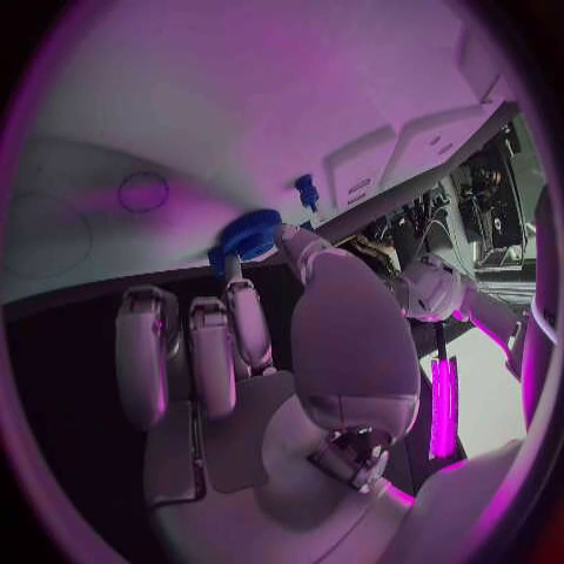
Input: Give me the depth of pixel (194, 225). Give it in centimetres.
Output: Around 10.0 centimetres.
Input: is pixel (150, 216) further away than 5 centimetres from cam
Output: Yes.
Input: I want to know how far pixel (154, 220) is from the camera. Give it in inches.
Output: Around 2.9 inches.
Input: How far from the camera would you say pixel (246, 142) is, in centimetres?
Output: Around 6.1 centimetres.
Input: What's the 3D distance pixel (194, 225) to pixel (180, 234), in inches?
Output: Around 0.5 inches.
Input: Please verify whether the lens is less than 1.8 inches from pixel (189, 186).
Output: No.
